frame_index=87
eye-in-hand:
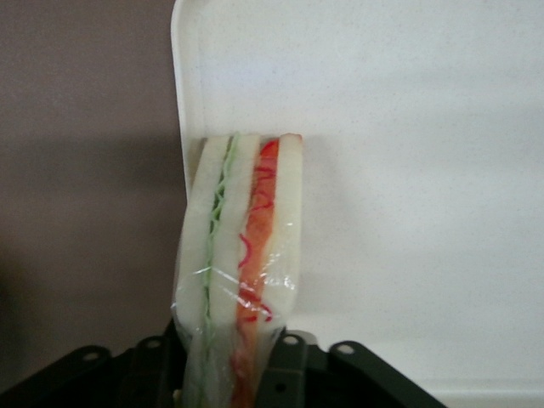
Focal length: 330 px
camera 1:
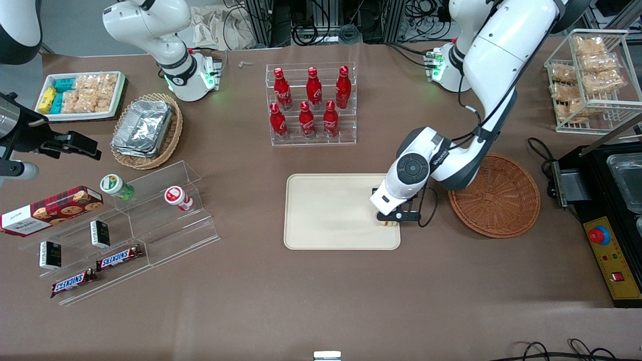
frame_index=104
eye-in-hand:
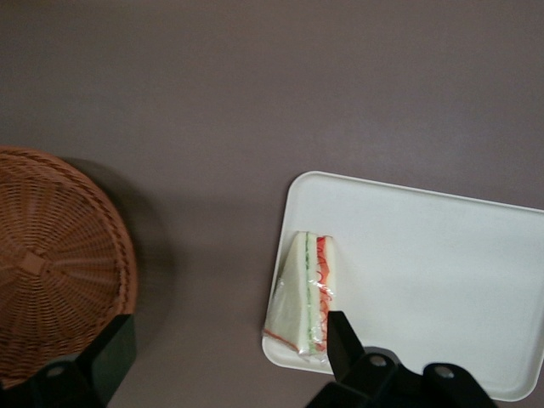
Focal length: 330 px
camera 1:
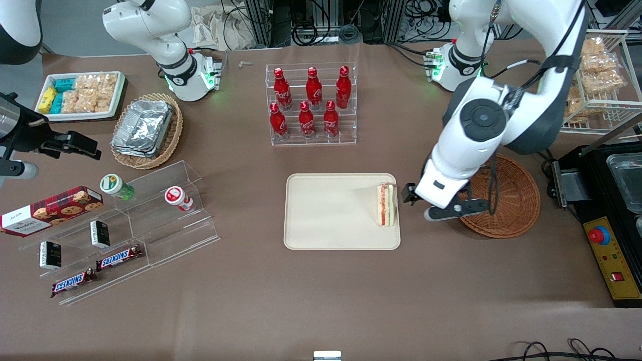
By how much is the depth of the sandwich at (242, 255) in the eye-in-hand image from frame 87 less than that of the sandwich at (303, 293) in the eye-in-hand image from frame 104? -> 9.9 inches
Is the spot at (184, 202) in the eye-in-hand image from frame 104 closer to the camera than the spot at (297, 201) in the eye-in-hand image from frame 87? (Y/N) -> N
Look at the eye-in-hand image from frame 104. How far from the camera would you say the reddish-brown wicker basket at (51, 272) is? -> about 16.6 inches
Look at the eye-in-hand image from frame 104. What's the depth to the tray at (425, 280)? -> about 17.1 inches
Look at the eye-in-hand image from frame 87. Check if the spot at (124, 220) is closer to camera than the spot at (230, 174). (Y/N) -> N
